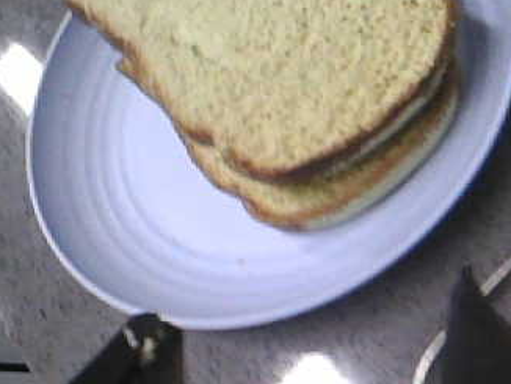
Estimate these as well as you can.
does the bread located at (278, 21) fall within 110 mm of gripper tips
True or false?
False.

